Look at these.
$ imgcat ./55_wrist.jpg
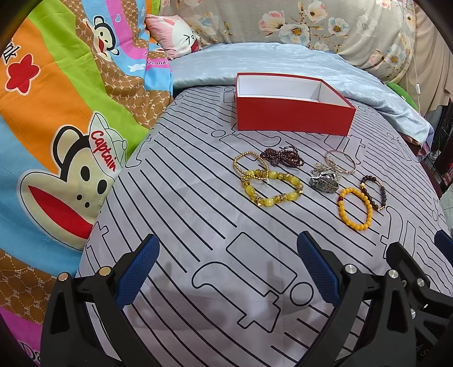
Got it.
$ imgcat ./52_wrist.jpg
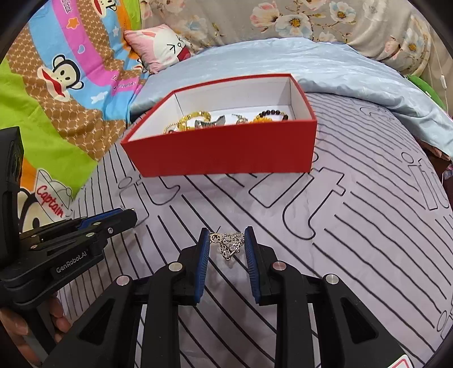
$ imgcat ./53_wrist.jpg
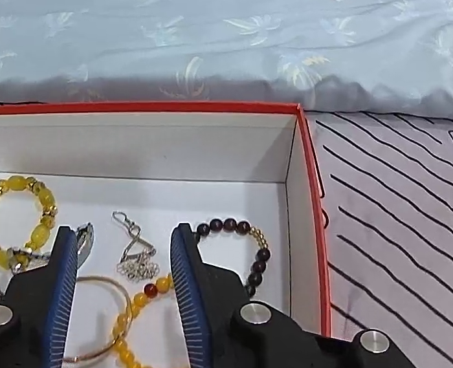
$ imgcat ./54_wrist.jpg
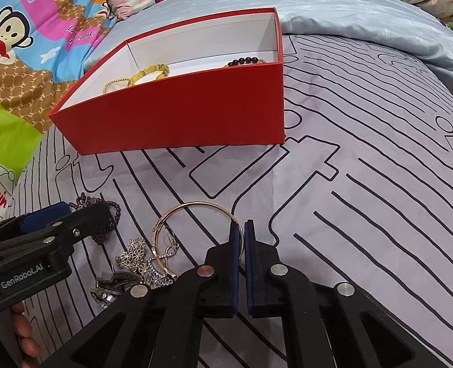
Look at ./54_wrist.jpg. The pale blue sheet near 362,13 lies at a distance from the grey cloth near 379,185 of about 40 centimeters.
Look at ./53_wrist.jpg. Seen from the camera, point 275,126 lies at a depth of 23 centimeters.
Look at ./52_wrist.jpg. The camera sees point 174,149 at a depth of 19 centimeters.
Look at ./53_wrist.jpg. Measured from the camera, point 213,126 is 23 centimeters away.
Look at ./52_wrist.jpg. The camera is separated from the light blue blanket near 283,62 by 41 centimeters.
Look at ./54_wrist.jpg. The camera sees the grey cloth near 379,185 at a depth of 12 centimeters.
